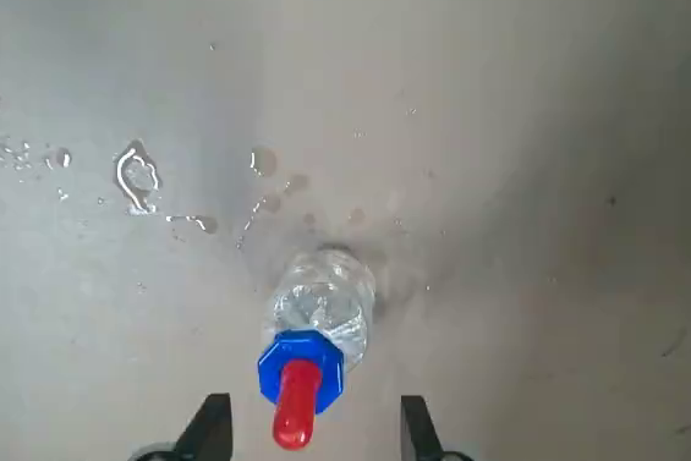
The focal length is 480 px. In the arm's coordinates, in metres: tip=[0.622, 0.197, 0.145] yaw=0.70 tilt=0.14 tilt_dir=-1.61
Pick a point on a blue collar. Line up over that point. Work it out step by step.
Blue collar: at (318, 354)
Going straight down, the gripper lands at: (331, 363)
Error right in the picture ≈ -0.005 m
Error up in the picture ≈ 0.005 m
Picture right, in the arm's axes = (cos(yaw), sin(yaw)) = (cos(0.70), sin(0.70)) = (0.765, 0.644)
Picture up, in the arm's axes = (-sin(yaw), cos(yaw)) = (-0.644, 0.765)
Move = error right · picture right + error up · picture up = -0.005 · (0.765, 0.644) + 0.005 · (-0.644, 0.765) = (-0.007, 0.001) m
Goal = tip + move = (0.622, 0.197) + (-0.007, 0.001) = (0.615, 0.198) m
Length of the move = √((-0.007)² + 0.001²) = 0.007 m
Already lined up (within 0.02 m)? 0.007 < 0.02, so yes
